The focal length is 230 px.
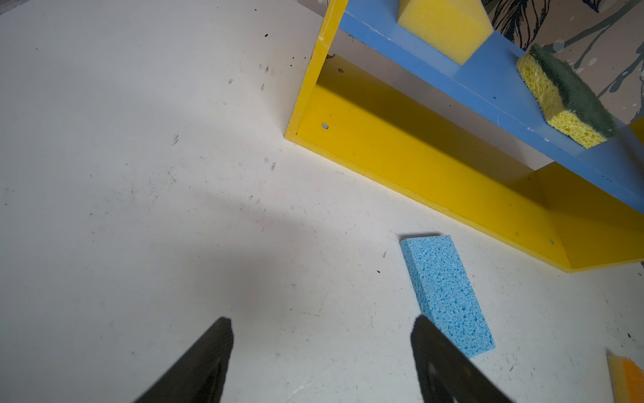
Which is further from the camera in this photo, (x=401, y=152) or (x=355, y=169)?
(x=401, y=152)

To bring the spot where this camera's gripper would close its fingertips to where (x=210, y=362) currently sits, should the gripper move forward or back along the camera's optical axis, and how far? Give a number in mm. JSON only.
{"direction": "back", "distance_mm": 18}

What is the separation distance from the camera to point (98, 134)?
20.3 centimetres

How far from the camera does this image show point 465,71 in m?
0.203

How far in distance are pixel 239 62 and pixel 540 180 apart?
1.950 feet

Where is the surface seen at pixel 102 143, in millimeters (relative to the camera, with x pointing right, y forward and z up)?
(-195, 201, 45)

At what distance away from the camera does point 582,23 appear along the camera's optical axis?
439mm

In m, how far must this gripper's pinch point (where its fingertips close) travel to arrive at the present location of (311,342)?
0.120

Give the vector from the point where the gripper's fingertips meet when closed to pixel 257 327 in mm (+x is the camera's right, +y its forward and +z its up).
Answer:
(-52, 89, -49)

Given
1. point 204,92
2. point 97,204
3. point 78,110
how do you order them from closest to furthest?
point 97,204 < point 78,110 < point 204,92

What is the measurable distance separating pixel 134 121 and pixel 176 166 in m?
0.061

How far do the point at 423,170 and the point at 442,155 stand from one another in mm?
62

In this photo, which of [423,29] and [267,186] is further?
[267,186]

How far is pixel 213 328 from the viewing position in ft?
0.274

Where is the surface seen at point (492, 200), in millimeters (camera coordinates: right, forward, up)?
(279, 369, -5)

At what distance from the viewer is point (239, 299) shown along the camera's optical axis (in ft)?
0.618

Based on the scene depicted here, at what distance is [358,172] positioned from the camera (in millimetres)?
299

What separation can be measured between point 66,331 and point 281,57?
36.0 cm

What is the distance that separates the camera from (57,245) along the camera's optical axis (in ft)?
0.528

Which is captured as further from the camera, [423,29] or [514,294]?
[514,294]

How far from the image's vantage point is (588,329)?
34.0cm

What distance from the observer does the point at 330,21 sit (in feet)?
0.563

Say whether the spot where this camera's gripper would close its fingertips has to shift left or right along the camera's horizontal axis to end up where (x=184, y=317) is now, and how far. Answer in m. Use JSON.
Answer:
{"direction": "left", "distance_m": 0.102}

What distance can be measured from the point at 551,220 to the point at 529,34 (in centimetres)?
35.6

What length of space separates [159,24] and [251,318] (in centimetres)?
34.5

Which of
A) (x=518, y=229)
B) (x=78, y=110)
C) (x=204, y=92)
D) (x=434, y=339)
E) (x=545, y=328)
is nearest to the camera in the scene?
(x=434, y=339)

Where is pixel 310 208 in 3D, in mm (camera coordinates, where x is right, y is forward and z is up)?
(-12, 252, -11)
